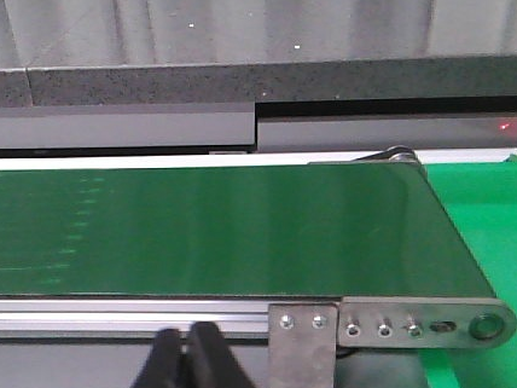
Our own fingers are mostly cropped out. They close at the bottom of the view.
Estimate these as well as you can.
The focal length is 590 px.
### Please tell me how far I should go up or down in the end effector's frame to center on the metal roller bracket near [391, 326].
You'd move 8.3 centimeters down.

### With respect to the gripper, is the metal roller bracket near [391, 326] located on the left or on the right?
It's right for the metal roller bracket near [391, 326].

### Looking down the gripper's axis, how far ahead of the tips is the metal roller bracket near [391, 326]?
About 15.1 centimeters, forward only.

